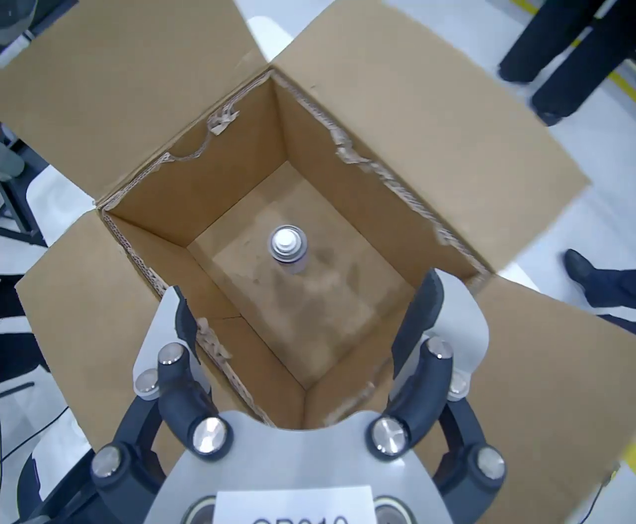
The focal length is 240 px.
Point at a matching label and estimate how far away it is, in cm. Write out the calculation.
Pixel: (293, 506)
Edges: (215, 504), (373, 504)
Size in the image = 373 - 215 = 158 px
True size: about 3.2 cm
Depth = focal length * true size / size in the image = 240 * 3.2 / 158 = 4.9 cm
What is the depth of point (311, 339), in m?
0.346
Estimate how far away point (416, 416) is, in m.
0.060
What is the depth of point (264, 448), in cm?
5.5
